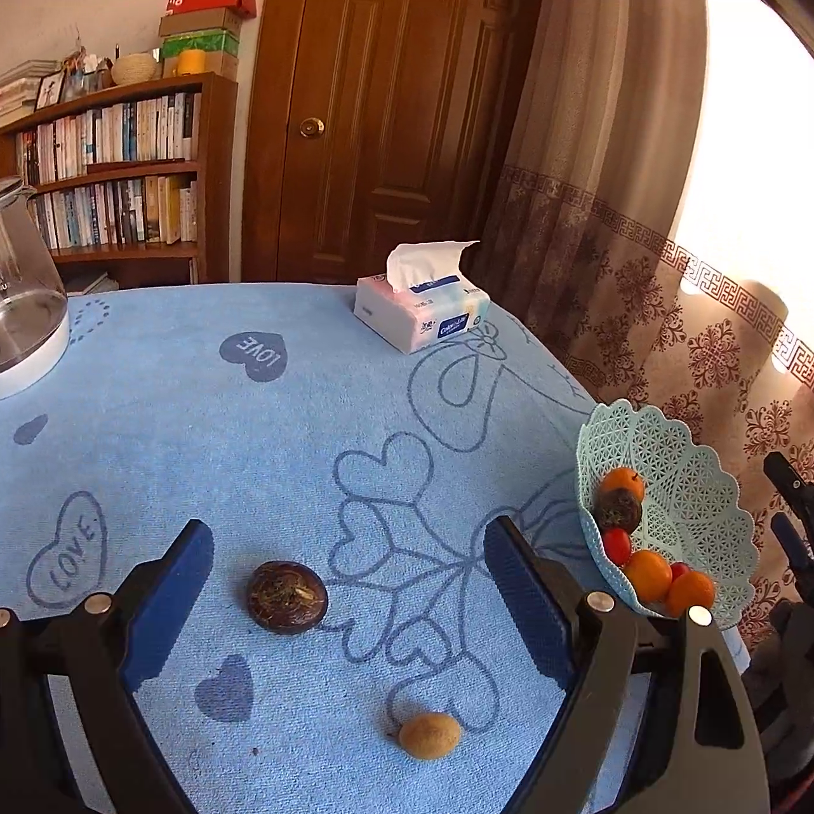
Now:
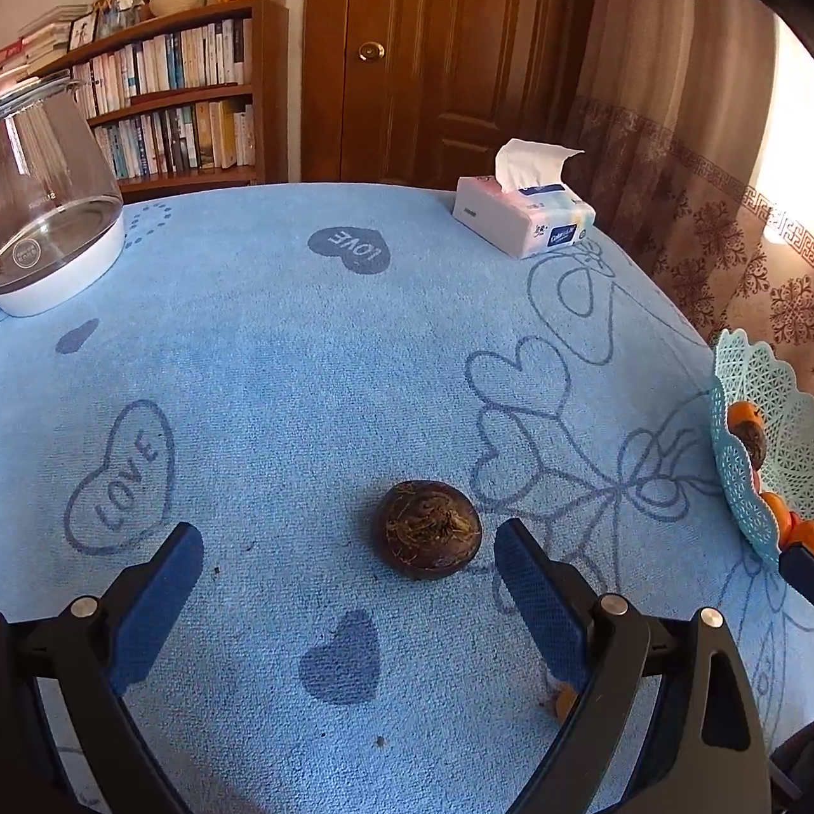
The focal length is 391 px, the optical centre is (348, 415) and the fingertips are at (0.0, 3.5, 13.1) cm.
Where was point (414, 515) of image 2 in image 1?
[271, 587]
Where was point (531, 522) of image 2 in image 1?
[379, 592]
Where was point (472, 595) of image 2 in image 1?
[325, 647]
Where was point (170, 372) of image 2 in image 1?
[102, 469]
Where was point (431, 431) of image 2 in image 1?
[299, 521]
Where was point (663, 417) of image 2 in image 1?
[531, 492]
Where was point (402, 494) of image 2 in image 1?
[264, 571]
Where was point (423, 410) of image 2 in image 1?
[294, 504]
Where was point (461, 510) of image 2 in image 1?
[308, 584]
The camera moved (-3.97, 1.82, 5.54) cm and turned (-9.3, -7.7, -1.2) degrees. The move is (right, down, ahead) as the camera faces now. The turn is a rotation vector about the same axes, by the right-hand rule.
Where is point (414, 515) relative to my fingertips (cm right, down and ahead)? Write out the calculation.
Match in image 1: (271, 587)
Lens distortion: too large to triangulate
Depth by eye ~ 14.0 cm
Right of the camera = (x - centre x) * depth / focal length = (414 - 348) * 14.0 / 391 = 2.4 cm
Down from the camera = (y - centre y) * depth / focal length = (515 - 415) * 14.0 / 391 = 3.6 cm
Offset = (right, down, depth) - fingertips = (2.4, 3.6, 14.0) - (0.0, 3.5, 13.1) = (2.4, 0.1, 0.9) cm
Between the fingers? maybe
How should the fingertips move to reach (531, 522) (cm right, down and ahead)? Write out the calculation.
Match in image 1: (379, 592)
Lens distortion: too large to triangulate
Depth by eye ~ 16.1 cm
Right of the camera ~ 8.4 cm
Down from the camera ~ 4.9 cm
Offset = (right, down, depth) - fingertips = (8.4, 4.9, 16.1) - (0.0, 3.5, 13.1) = (8.4, 1.4, 3.0) cm
Between the fingers? no
